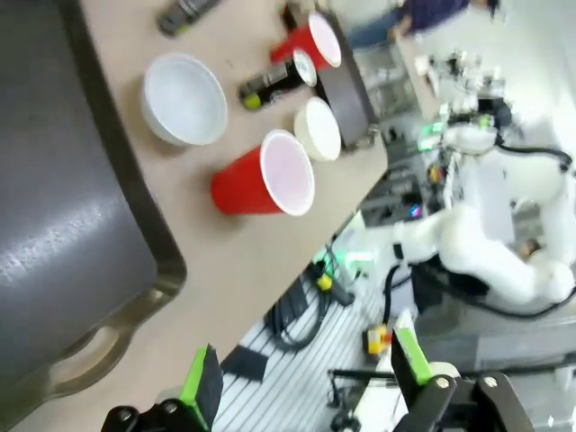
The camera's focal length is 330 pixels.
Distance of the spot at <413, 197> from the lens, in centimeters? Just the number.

261.6

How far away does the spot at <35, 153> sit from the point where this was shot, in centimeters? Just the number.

24.0

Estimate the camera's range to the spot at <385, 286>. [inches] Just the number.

48.0

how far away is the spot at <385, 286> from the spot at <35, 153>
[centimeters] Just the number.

121.0

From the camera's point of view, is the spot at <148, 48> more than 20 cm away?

yes

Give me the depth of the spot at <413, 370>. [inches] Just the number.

3.8

